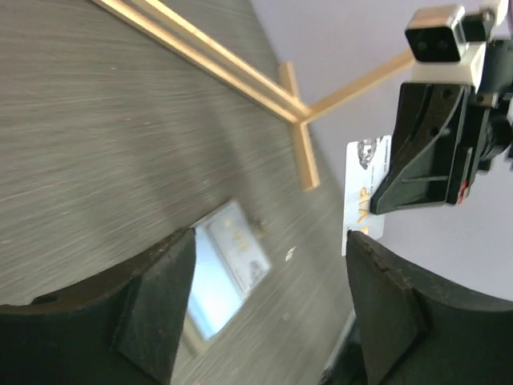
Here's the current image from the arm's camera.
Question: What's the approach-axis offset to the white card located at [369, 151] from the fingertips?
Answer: Something like 10.1 cm.

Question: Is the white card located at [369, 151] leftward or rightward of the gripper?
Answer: It's right for the white card located at [369, 151].

